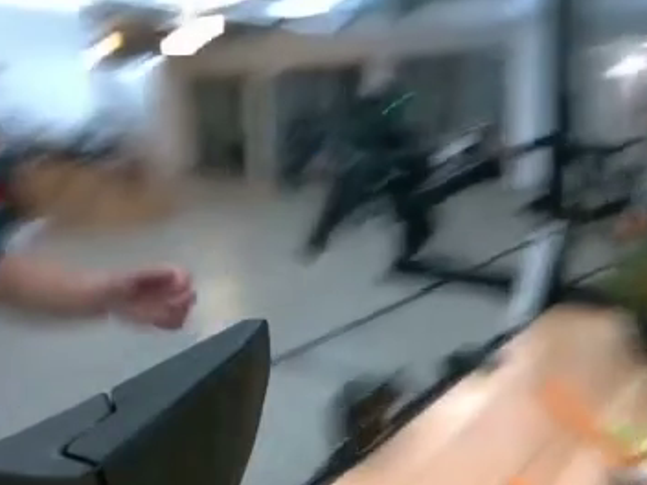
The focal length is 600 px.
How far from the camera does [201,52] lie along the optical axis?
448.1 centimetres

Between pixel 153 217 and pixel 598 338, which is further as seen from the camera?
pixel 153 217

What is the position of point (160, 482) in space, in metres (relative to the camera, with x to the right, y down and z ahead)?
(-0.019, 0.028, 0.073)

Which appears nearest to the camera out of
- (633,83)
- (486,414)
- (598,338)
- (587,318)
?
(486,414)

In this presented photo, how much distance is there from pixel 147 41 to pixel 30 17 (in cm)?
70.6

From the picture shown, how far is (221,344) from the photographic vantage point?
9.5 cm

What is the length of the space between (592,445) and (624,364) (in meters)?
0.170

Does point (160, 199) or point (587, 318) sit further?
point (160, 199)

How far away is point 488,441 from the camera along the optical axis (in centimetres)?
46.4

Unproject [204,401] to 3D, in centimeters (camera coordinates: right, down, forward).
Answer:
(-1.6, 2.1, 8.3)

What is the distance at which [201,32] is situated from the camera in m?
4.430

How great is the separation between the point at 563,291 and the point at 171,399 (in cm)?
78.2

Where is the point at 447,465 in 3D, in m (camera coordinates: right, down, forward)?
(0.094, 0.169, 0.439)

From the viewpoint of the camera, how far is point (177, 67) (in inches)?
175.41

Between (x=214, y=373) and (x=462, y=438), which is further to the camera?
(x=462, y=438)

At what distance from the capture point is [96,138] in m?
4.304

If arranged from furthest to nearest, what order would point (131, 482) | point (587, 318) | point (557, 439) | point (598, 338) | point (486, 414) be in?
point (587, 318) > point (598, 338) > point (486, 414) > point (557, 439) > point (131, 482)

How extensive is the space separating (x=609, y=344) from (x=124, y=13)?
4.328m

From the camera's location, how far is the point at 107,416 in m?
0.073

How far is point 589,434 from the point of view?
1.500 ft

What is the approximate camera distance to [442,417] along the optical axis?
1.669 feet

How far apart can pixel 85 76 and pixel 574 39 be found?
409.4 cm
